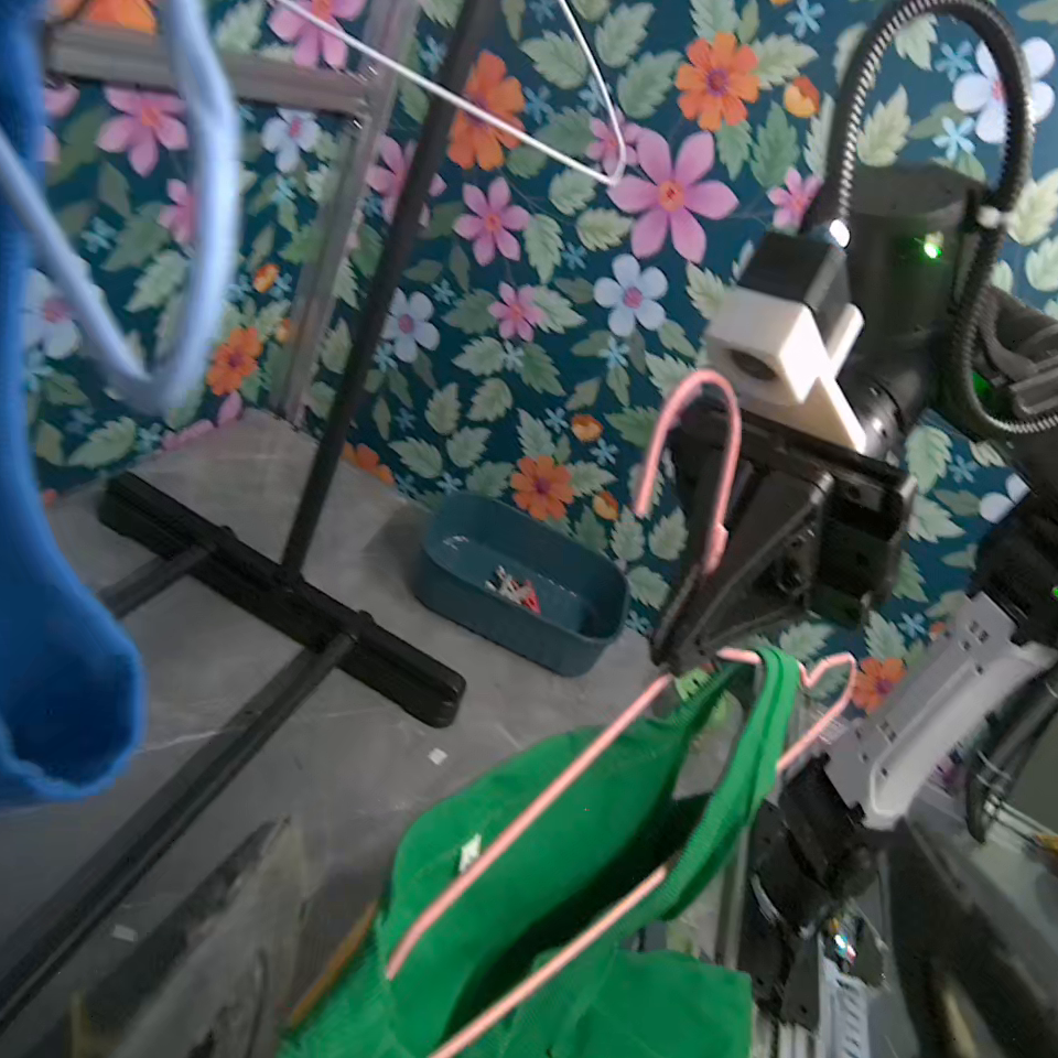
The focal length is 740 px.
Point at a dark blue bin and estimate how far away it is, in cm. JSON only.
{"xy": [479, 537], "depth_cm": 94.2}
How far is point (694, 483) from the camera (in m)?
0.30
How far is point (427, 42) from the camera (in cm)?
87.4
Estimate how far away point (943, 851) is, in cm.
8.5
